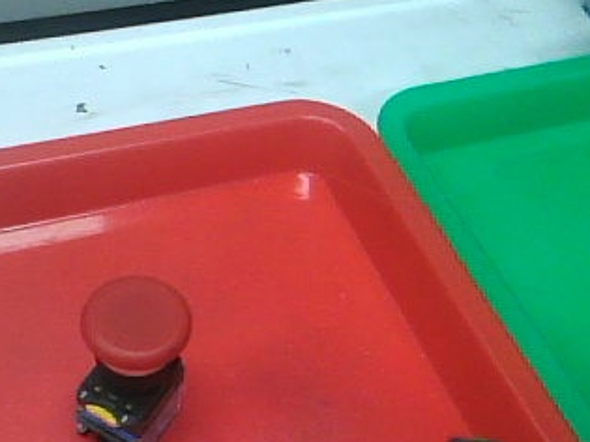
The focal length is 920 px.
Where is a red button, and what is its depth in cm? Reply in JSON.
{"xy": [133, 319], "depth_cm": 31.6}
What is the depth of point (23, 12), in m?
0.514
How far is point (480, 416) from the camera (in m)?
0.381
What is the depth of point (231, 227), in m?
0.446
